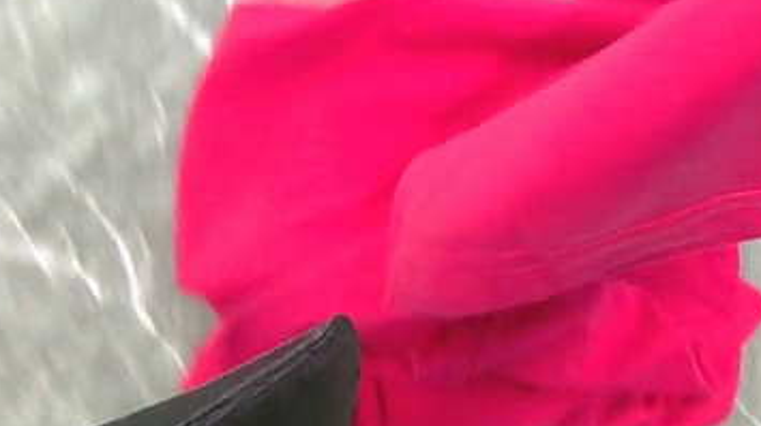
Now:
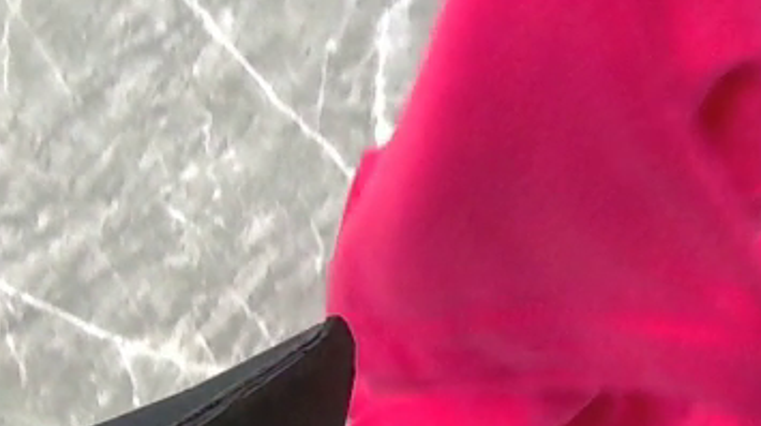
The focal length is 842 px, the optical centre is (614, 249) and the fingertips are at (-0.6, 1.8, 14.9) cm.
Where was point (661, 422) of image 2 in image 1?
[561, 310]
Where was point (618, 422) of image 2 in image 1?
[520, 308]
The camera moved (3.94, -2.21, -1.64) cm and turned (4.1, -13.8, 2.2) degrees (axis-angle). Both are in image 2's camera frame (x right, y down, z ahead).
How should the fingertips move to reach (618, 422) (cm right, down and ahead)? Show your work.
Match in image 1: (520, 308)
Lens distortion: small
With the camera's turn undone = (520, 308) rotated by (-4.1, 13.8, -2.2) degrees = (727, 369)
Shift in x = 727 - 618 = 109 px
Pixels from centre = 727 - 614 = 113 px
Depth = (focal length · move right - pixels from centre · move ahead) / shift = (842 · 3.94 - 113 · (-1.64)) / 109 = (3317.48 - (-185.32)) / 109 = 3502.8 / 109 = 32.1 cm
Right of the camera = (x - centre x) · depth / focal length = (618 - 614) · 32.1 / 842 = 0.2 cm
Down from the camera = (y - centre y) · depth / focal length = (422 - 249) · 32.1 / 842 = 6.6 cm
Offset = (right, down, depth) - fingertips = (0.2, 6.6, 32.1) - (-0.6, 1.8, 14.9) = (0.8, 4.8, 17.2) cm
Is that point where the fingertips would close? no
